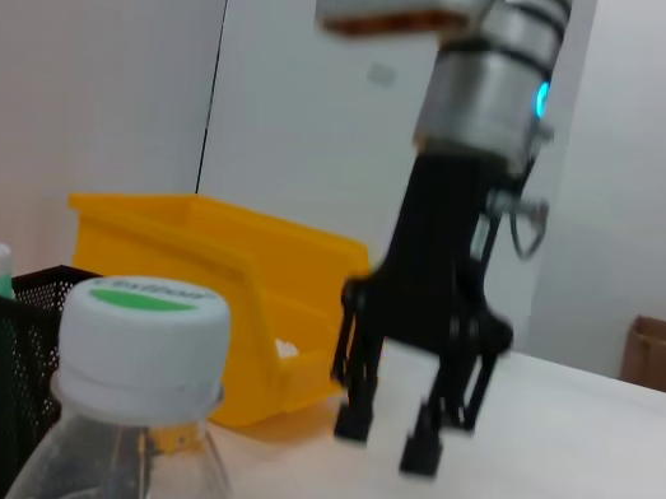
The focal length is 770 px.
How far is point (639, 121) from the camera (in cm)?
247.3
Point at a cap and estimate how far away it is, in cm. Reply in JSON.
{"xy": [143, 340], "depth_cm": 12.7}
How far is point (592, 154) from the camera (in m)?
2.53
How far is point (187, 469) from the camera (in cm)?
13.8
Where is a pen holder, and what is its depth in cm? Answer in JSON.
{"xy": [8, 406], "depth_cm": 36.3}
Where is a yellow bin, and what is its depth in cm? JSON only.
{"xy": [279, 273], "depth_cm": 64.2}
